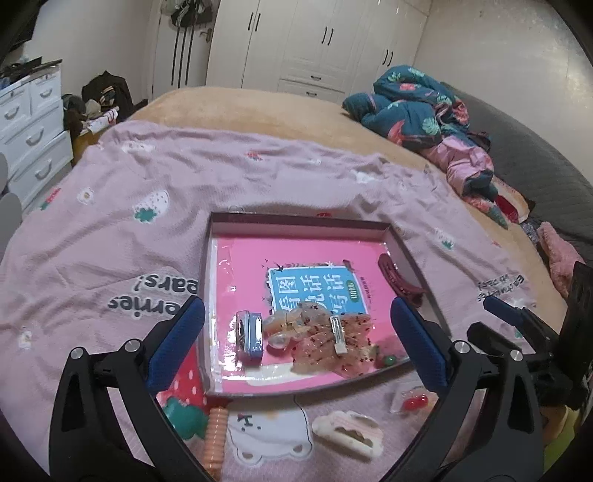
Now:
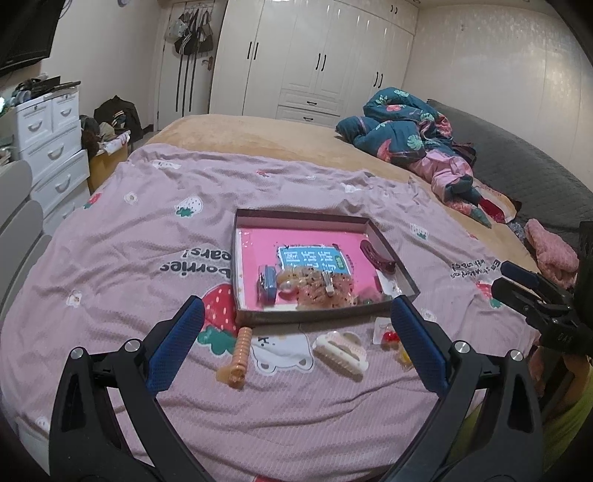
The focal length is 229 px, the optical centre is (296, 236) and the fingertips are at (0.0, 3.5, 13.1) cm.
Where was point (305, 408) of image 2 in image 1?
out of view
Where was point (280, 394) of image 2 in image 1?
out of view
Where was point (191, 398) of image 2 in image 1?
out of view
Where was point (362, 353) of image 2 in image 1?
[377, 436]
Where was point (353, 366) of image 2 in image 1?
[365, 453]
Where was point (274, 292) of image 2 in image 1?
[259, 351]
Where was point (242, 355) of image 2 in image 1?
[216, 449]
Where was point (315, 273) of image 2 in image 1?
[319, 316]
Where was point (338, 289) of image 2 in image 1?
[352, 345]
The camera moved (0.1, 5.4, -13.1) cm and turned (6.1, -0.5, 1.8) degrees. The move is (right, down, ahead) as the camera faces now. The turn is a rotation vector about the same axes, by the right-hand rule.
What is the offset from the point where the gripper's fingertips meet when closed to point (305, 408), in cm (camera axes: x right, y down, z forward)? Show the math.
In image 1: out of view, so can't triangulate
Depth by eye ~ 20.1 cm
Right of the camera ~ 1.1 cm
Down from the camera ~ 19.2 cm
From the fingertips = (right, down, depth) - fingertips = (1.1, 19.2, 20.1) - (0.0, 3.5, 13.1) = (1.1, 15.7, 7.0) cm
If I closed now, would that point be between the fingertips? no
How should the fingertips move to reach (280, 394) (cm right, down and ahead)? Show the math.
In image 1: out of view, so can't triangulate
Depth by eye ~ 21.0 cm
Right of the camera ~ -1.8 cm
Down from the camera ~ 17.7 cm
From the fingertips = (right, down, depth) - fingertips = (-1.8, 17.7, 21.0) - (0.0, 3.5, 13.1) = (-1.8, 14.2, 7.9) cm
If I closed now, would that point be between the fingertips? no
